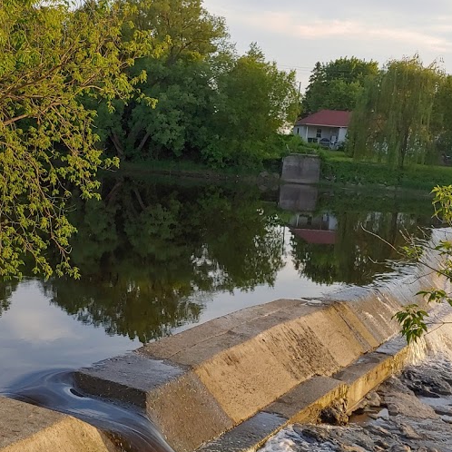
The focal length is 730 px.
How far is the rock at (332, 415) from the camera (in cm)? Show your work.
Opposite edges: (319, 414), (348, 418)
Real span ≈ 40.1 cm
Span in pixels = √((348 - 319)² + (418 - 414)²) = 29 px
Depth = focal length · real span / span in pixels = 730 · 40.1 / 29 = 1009.4 cm
